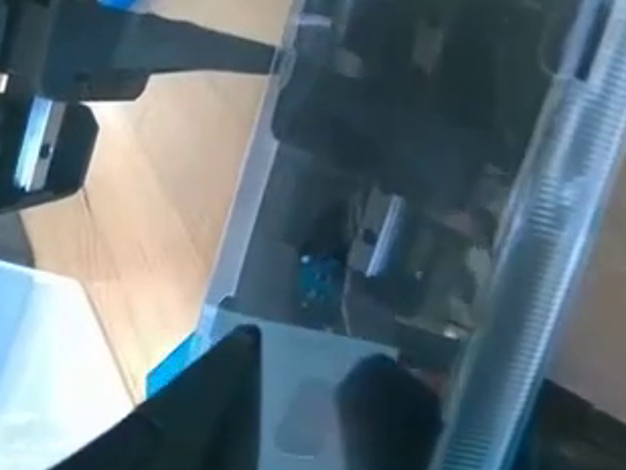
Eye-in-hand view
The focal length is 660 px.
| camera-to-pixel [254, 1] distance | 25 cm |
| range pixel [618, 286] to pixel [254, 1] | 17 cm |
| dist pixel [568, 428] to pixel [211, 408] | 4 cm |
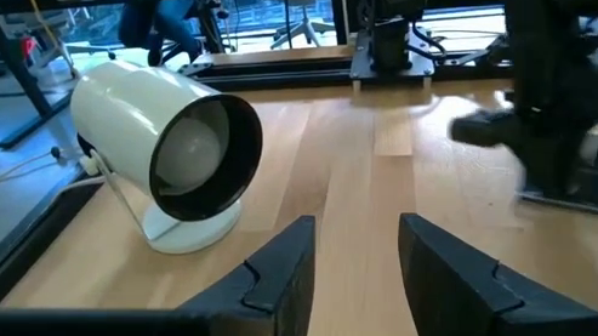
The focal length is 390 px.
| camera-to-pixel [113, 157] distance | 32 cm |
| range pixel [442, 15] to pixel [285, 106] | 42 cm |
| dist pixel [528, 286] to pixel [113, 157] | 32 cm |
